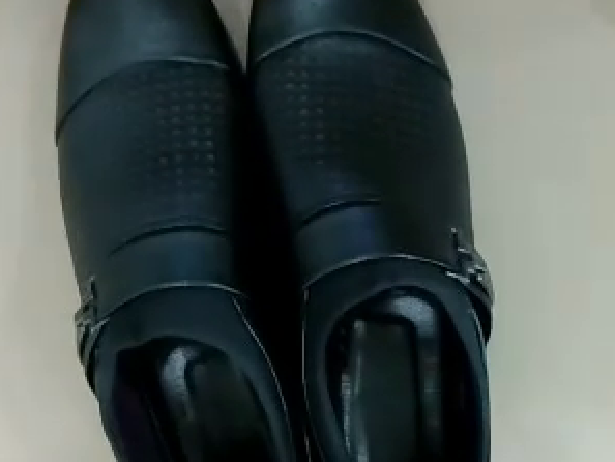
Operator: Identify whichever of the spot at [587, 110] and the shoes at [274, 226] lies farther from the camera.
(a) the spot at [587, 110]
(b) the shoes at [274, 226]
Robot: (a)
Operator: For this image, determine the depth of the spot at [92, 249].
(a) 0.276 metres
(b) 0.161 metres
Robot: (a)
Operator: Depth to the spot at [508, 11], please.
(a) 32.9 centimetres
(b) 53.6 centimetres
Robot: (a)
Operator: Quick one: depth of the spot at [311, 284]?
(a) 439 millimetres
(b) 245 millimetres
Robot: (b)
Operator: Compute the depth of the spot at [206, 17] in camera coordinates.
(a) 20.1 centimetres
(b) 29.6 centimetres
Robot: (b)
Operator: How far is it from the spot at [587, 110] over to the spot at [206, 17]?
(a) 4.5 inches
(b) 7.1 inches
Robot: (b)
